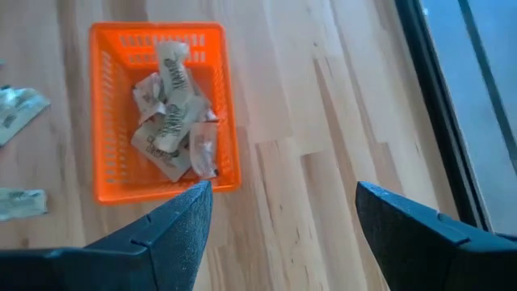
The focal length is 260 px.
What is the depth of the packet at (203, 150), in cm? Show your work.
Physical size ≈ 2.5 cm
Edges: (190, 150), (215, 150)
Apparent size = 215 - 190 = 25 px
Depth = focal length * physical size / apparent size = 260 * 2.5 / 25 = 26.0 cm
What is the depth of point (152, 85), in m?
0.266
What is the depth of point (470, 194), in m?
0.308
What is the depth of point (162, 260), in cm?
6.5
